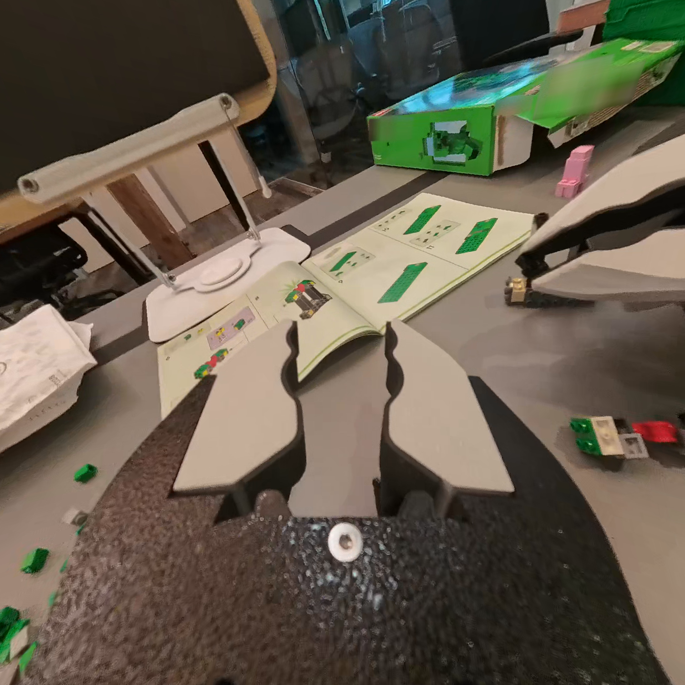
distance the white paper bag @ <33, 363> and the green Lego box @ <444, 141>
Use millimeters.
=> approximately 548 millimeters
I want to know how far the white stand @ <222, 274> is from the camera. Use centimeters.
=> approximately 38.5 centimeters
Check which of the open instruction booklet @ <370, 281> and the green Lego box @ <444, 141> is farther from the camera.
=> the green Lego box
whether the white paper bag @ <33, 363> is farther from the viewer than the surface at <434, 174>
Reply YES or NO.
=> NO
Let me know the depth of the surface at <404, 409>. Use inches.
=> approximately 3.2 inches
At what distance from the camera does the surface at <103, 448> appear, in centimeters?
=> approximately 24.1 centimeters
